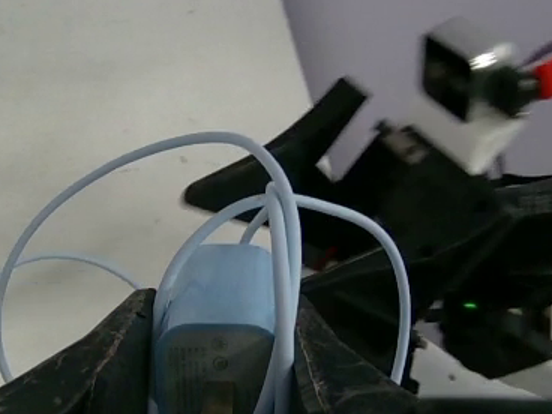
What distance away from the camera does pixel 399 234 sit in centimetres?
30.4

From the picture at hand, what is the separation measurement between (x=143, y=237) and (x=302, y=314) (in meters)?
0.397

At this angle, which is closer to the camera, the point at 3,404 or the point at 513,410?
the point at 513,410

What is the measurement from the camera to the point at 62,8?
48.1 centimetres

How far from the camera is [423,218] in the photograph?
11.60 inches

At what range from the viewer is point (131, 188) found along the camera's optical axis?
1.648 ft

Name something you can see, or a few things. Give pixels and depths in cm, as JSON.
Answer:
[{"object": "light blue plug", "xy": [218, 312], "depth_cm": 12.1}]

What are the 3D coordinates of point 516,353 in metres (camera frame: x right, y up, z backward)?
(0.162, -0.099, -0.400)

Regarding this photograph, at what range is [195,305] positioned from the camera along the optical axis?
12.5cm

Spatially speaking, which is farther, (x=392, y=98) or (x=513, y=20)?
(x=392, y=98)

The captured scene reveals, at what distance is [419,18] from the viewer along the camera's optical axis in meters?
0.736

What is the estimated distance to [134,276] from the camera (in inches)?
19.07

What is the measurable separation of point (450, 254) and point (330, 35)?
1.887ft

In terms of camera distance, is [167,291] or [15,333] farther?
[15,333]

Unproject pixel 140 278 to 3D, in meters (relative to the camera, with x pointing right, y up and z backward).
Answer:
(-0.113, -0.059, -0.480)

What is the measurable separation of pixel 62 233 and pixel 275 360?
14.12 inches

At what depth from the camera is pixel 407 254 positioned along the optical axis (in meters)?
0.278

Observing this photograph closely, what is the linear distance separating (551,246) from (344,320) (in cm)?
13.7
